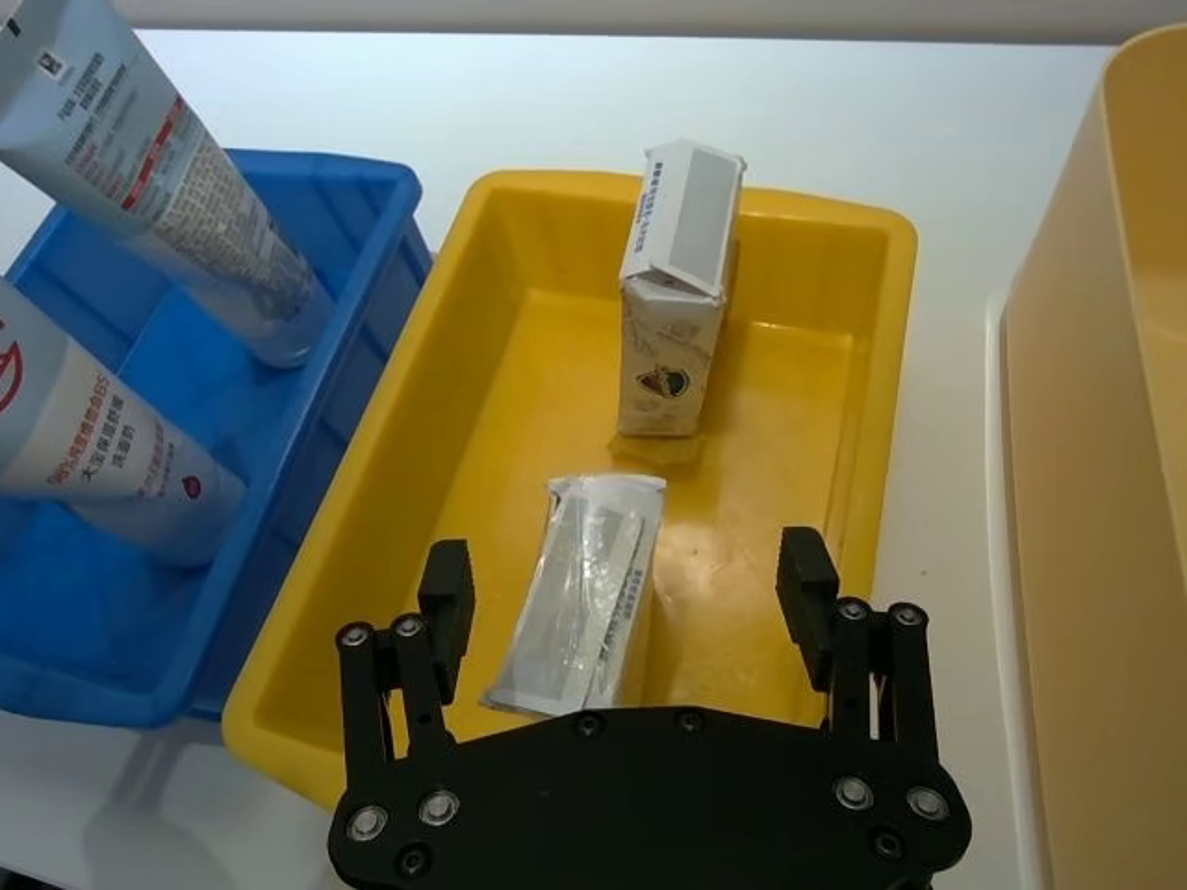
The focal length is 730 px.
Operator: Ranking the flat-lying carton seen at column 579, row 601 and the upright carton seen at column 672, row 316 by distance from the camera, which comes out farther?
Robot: the upright carton
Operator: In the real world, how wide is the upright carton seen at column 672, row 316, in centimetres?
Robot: 3.2 centimetres
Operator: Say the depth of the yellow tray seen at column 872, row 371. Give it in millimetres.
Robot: 243 millimetres
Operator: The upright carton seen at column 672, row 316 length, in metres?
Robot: 0.117 metres
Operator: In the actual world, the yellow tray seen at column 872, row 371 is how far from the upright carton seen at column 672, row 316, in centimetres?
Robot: 7.1 centimetres
